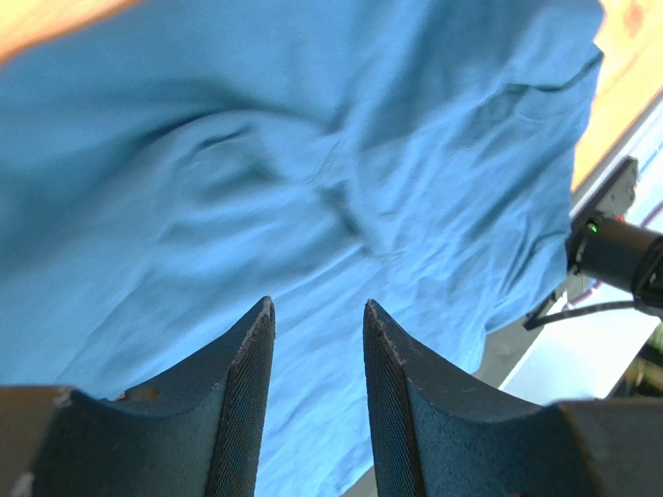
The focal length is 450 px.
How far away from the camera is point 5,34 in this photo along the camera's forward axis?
0.434 ft

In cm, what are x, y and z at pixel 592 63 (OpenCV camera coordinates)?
(20.8, -14.7, 36.0)

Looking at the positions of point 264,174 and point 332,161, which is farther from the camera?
point 332,161

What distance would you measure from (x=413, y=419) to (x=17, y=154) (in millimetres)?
150

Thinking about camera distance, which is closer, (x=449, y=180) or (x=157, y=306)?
(x=157, y=306)

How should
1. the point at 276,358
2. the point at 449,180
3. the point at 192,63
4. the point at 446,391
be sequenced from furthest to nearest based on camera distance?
the point at 449,180
the point at 276,358
the point at 192,63
the point at 446,391

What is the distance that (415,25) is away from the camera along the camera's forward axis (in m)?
0.231

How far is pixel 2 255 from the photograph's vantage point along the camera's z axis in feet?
0.499

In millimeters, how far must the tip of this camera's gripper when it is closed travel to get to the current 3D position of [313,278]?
103

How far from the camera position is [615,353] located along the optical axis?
0.753 m

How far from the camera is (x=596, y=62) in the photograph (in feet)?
1.185

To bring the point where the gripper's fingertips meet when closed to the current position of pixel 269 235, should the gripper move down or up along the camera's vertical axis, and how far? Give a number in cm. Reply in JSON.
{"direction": "up", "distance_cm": 2.7}

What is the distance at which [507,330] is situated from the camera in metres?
0.440

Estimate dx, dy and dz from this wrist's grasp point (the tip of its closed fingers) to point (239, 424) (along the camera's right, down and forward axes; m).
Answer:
(-0.013, 0.014, -0.063)

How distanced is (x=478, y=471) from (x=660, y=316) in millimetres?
437

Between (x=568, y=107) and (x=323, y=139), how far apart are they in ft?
0.806

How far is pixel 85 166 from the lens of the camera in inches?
6.25

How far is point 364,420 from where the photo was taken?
0.345m

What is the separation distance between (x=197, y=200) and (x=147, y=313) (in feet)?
0.180

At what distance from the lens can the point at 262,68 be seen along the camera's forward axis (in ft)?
0.615

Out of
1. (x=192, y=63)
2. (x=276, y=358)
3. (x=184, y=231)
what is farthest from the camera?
(x=276, y=358)

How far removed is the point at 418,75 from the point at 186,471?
0.773 ft

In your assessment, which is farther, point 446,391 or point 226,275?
point 226,275

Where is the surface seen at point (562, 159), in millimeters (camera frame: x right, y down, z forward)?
(197, -76, 386)

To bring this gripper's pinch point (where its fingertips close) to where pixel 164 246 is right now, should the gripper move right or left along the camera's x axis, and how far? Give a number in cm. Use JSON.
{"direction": "left", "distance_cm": 6.6}

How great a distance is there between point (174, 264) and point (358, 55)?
13.1 cm

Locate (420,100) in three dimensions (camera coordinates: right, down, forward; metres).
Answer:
(0.050, -0.083, 0.253)
